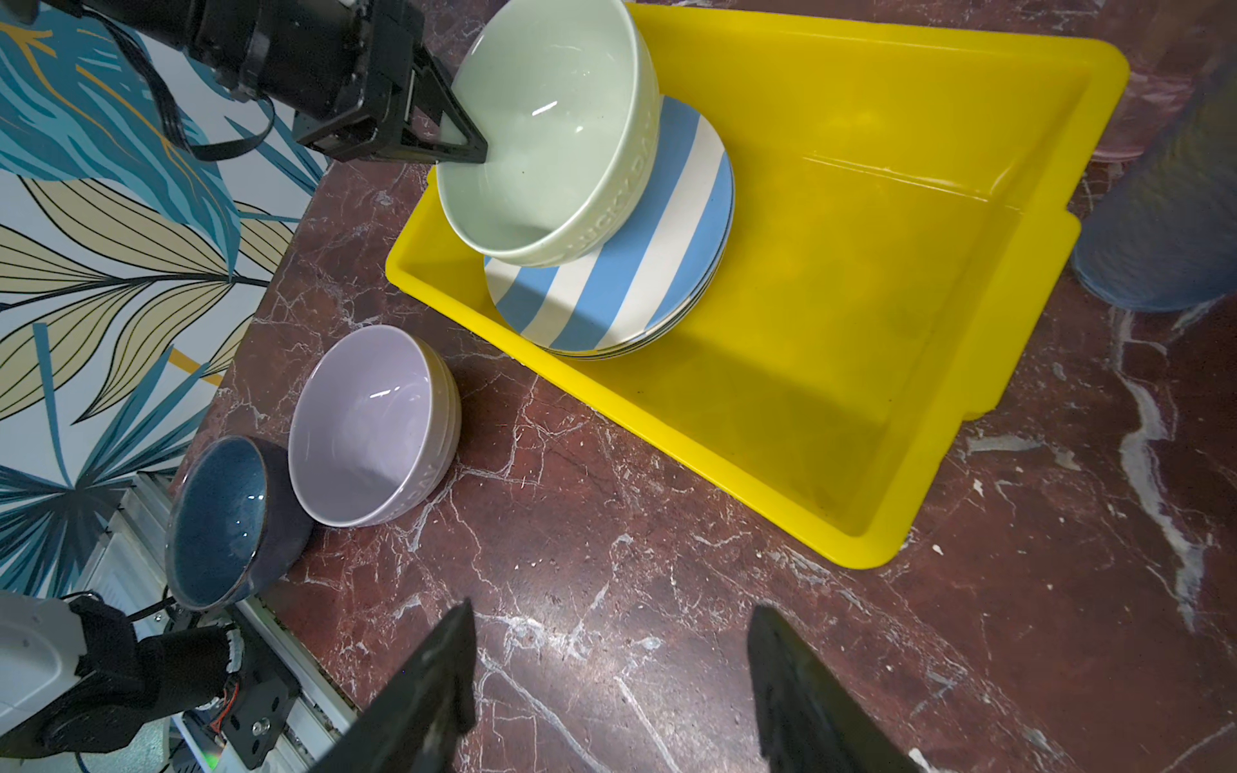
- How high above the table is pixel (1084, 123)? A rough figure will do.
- 10 centimetres
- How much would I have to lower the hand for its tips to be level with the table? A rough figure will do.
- 22 centimetres
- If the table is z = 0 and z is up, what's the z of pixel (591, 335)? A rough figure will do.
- 5 centimetres
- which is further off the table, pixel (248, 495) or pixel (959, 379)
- Pixel (959, 379)
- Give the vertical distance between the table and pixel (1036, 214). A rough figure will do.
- 10 centimetres
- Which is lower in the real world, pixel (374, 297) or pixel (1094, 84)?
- Pixel (374, 297)
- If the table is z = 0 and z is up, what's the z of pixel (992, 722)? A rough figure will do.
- 0 centimetres
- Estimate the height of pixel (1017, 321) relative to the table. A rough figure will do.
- 10 centimetres
